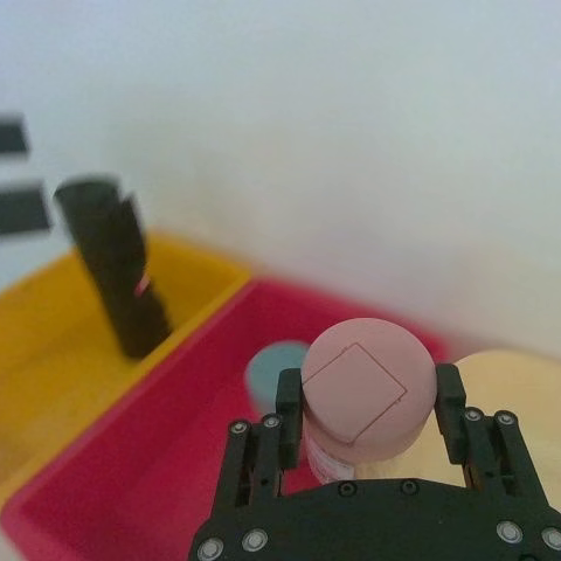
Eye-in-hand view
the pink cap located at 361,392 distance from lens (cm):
16.4
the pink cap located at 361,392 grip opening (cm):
4.8
